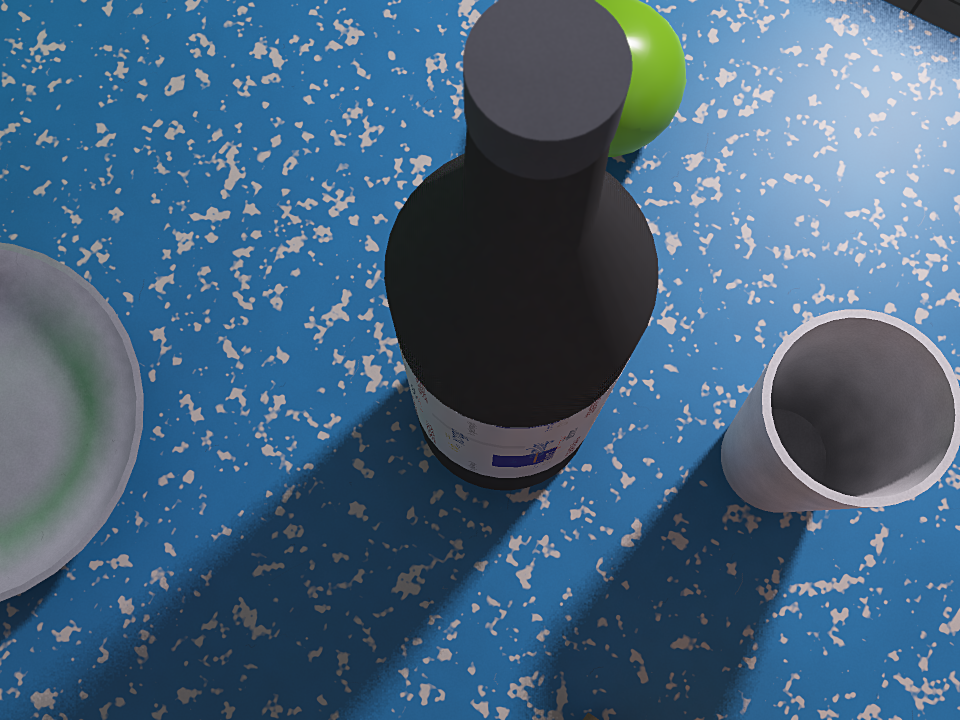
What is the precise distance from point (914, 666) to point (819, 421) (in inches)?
4.24

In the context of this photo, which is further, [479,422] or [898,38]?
[898,38]

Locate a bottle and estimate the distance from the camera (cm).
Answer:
[524,250], 24.8 cm

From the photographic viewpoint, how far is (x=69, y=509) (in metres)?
0.47

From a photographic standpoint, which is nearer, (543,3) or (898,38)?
(543,3)

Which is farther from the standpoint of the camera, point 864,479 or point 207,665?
point 207,665

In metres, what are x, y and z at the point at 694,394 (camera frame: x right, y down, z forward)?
(0.094, 0.015, 0.491)

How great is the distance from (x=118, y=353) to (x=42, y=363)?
0.143ft

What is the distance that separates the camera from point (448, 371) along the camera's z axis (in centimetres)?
29.8

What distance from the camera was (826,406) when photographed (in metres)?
0.46

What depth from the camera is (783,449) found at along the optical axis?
372mm

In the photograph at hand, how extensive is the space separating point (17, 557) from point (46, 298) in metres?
0.11

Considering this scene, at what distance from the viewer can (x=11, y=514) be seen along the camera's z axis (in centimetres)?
47.4

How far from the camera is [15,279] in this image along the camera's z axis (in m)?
0.48

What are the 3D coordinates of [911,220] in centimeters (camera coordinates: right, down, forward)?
(19.7, -6.4, 51.1)

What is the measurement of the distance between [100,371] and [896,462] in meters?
0.33

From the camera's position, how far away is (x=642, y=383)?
49.2cm

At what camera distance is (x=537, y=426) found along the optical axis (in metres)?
0.34
